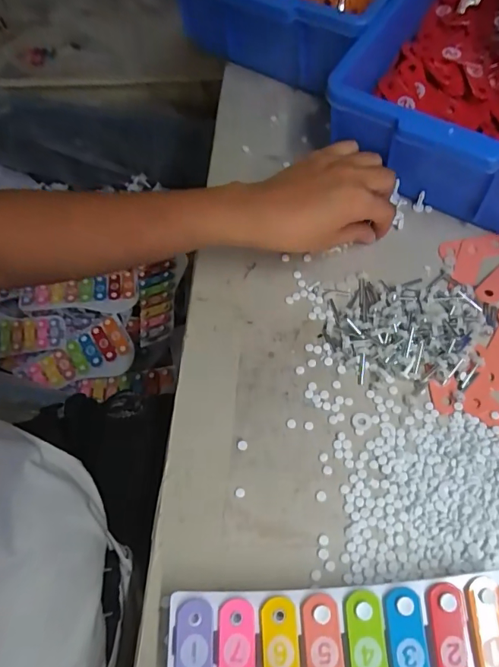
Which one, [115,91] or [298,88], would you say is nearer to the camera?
[298,88]

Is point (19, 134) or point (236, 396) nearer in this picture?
point (236, 396)

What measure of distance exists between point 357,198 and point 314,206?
0.039 metres

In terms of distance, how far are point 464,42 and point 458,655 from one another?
589 millimetres

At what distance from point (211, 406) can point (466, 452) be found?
215 millimetres

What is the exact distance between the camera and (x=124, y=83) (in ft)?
3.266

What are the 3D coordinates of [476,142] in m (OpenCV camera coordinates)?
(0.190, -0.155, 0.361)

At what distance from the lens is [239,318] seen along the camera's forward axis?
418 millimetres

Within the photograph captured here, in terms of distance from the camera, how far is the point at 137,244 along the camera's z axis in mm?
396

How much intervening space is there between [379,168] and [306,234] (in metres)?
0.091

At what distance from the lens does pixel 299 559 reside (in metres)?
0.316

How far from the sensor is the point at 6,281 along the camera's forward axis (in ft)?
1.396

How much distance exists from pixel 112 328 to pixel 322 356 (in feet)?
2.013

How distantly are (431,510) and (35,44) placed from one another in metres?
1.381

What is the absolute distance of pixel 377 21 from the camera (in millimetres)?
446

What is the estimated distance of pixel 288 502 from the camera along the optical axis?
33.9cm

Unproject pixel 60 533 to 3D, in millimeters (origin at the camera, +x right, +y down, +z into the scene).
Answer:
(-140, 154, 346)

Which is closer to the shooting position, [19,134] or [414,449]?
[414,449]

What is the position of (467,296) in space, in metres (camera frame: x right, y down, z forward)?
(0.206, -0.032, 0.395)

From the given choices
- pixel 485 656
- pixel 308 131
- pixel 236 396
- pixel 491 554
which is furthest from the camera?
pixel 308 131

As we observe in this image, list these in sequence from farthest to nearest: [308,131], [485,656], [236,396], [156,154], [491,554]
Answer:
[156,154] → [308,131] → [236,396] → [491,554] → [485,656]

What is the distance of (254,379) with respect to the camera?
1.284 feet

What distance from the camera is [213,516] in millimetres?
341
